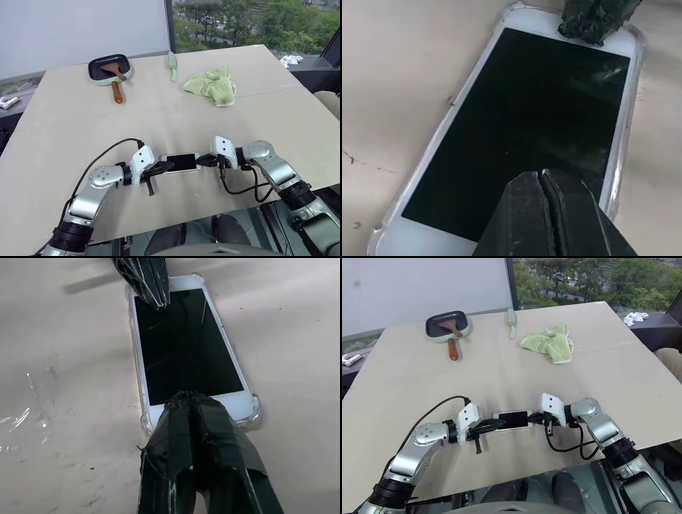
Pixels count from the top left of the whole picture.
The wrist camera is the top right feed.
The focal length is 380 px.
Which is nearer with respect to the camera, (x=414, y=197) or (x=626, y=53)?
(x=414, y=197)

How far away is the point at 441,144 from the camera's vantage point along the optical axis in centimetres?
11.4

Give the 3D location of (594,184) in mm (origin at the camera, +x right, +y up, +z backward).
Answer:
(24, -16, -107)

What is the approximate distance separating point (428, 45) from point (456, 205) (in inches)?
2.68

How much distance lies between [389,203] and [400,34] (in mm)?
72

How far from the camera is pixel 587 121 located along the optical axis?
0.401 feet

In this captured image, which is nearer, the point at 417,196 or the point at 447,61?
the point at 417,196

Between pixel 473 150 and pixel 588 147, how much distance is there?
3.5 centimetres

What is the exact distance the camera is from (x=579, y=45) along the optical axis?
0.470 ft

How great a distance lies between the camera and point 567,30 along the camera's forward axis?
0.143 meters

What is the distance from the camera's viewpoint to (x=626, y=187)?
110mm

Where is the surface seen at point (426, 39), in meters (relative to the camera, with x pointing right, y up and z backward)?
(-0.032, 0.033, -0.145)

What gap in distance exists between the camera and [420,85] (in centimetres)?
13.0

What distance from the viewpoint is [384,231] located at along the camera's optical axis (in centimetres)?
9.5

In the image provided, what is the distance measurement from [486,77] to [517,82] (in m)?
0.011

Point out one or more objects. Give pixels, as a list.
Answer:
- thin clear plastic phone case (373,254)

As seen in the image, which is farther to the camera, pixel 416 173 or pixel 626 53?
pixel 626 53

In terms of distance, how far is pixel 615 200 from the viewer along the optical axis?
0.106m
